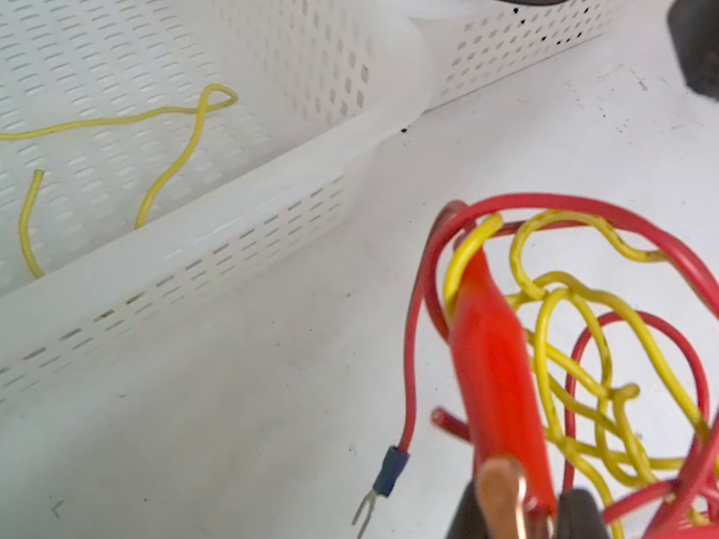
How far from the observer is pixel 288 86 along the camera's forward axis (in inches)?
13.12

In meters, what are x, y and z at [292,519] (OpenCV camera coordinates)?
(-0.021, 0.091, 0.258)

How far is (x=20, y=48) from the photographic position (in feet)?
1.260

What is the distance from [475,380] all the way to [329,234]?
0.771 feet

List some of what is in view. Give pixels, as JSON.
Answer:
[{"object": "yellow wire", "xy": [2, 135]}]

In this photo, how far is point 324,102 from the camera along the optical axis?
31.0 cm

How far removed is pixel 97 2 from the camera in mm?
402

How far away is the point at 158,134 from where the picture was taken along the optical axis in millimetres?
350

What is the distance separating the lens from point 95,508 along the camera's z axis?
269 millimetres

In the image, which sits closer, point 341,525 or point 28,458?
point 341,525

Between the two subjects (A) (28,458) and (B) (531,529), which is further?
(A) (28,458)

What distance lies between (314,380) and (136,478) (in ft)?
0.236

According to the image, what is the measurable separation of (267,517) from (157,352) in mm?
86

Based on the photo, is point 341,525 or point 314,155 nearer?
point 314,155

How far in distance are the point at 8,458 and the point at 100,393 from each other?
3.4 centimetres

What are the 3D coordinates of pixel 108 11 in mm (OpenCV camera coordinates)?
(-147, -151, 398)

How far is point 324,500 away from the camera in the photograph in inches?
10.23

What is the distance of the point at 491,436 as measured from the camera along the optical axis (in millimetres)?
84
